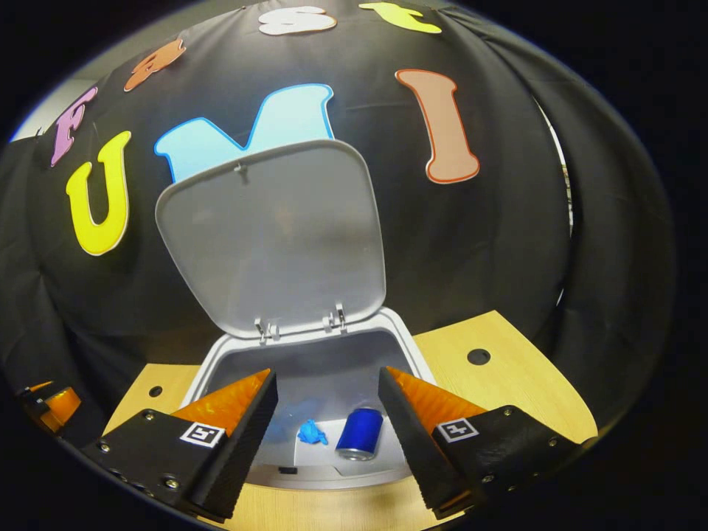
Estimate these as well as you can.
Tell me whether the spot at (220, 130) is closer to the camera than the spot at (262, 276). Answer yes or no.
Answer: no
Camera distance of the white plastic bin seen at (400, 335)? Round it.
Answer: around 20 centimetres
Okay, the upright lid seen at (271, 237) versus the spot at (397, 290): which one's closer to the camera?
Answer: the upright lid seen at (271, 237)
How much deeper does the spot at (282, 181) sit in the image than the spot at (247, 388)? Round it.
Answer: around 6 centimetres
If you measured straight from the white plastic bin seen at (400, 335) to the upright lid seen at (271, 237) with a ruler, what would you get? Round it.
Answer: around 14 centimetres
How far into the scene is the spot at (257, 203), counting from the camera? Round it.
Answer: around 17 centimetres
